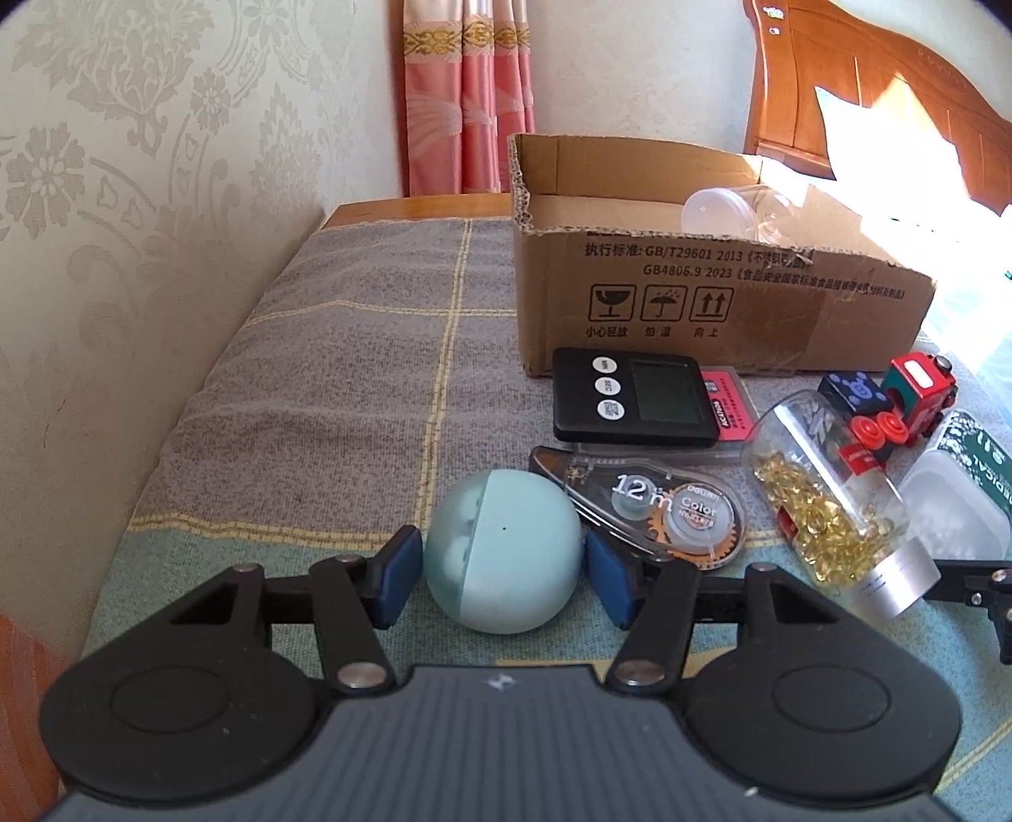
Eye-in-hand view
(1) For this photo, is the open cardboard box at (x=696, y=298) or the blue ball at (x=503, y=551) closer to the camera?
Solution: It looks like the blue ball is nearer.
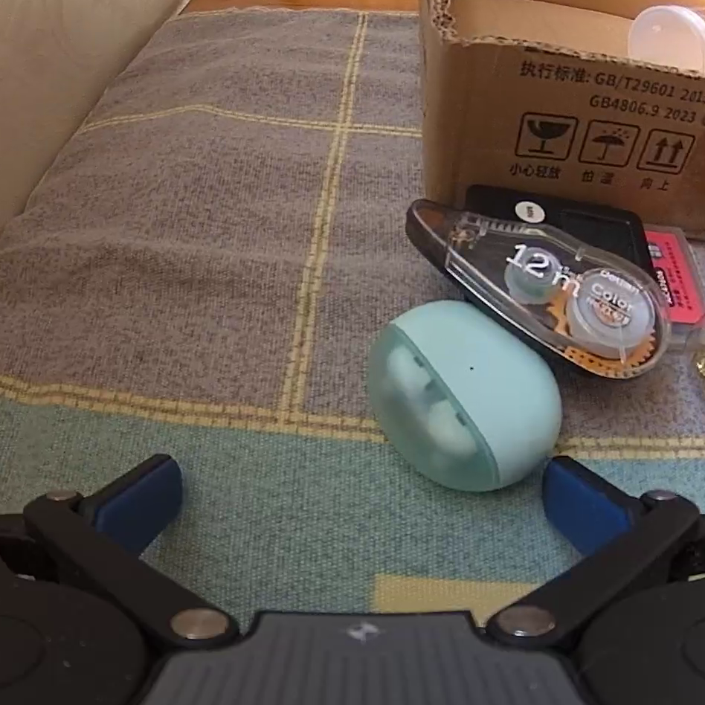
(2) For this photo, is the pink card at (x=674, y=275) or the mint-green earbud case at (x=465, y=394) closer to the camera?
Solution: It looks like the mint-green earbud case is nearer.
